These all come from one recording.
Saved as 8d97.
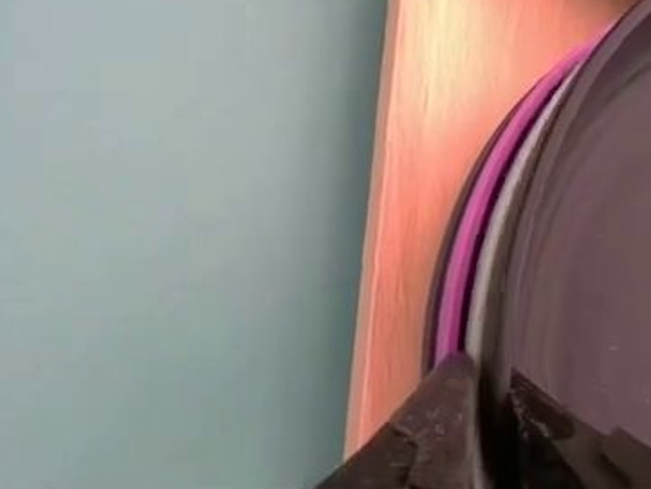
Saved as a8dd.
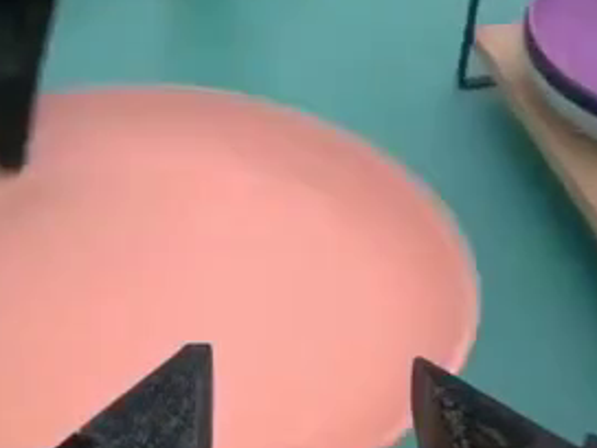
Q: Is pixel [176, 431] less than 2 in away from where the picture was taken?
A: Nope
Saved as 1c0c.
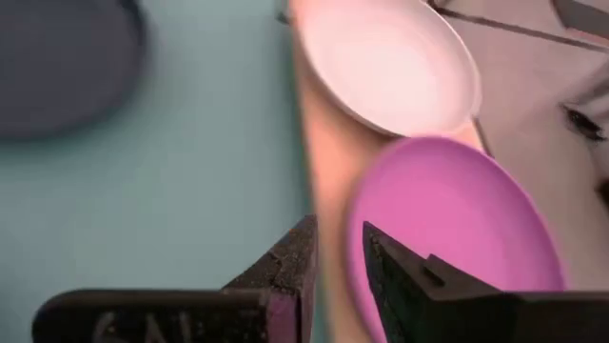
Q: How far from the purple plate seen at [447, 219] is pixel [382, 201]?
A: 2.6 in
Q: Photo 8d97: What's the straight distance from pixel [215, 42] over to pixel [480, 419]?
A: 5.7 in
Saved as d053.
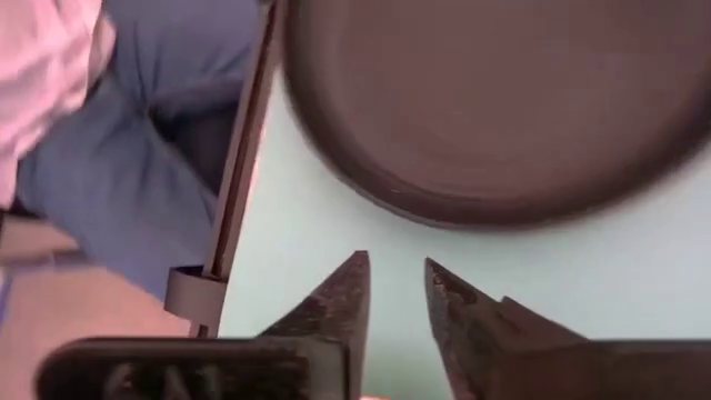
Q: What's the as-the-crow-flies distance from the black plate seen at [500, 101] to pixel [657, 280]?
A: 3.9 in
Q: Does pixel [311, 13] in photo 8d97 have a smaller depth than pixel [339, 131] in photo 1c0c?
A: Yep
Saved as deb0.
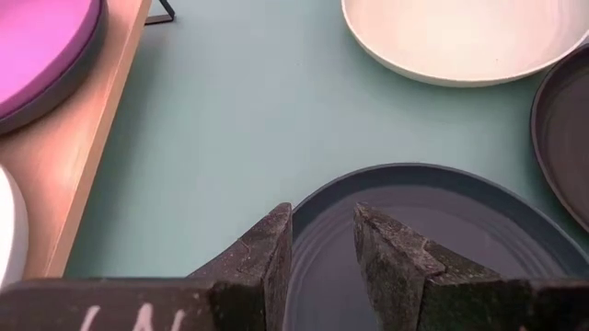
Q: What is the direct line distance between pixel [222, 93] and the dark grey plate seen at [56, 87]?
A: 5.0 in
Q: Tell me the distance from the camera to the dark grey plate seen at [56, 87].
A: 8.8 in
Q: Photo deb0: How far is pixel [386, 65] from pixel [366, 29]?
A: 2.1 in
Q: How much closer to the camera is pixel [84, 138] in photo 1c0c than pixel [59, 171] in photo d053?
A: 9.7 in
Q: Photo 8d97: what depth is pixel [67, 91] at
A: 7.1 in
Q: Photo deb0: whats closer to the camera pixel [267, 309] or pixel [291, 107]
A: Pixel [267, 309]
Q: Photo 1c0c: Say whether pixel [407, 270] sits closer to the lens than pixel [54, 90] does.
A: Yep
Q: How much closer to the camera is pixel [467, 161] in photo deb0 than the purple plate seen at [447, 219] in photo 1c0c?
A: 1.8 in
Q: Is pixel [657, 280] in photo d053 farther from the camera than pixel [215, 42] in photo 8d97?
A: Nope
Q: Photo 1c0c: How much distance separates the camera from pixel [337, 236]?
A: 9.2 in
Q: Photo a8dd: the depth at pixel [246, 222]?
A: 10.2 in
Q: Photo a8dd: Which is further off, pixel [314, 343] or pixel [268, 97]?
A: Pixel [268, 97]
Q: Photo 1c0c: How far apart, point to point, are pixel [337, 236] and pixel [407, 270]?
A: 6.5 in
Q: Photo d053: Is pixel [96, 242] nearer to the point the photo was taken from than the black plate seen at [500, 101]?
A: Nope
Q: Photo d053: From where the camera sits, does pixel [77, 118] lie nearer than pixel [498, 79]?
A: Nope
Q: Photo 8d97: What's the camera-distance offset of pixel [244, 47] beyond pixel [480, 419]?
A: 4.0 in
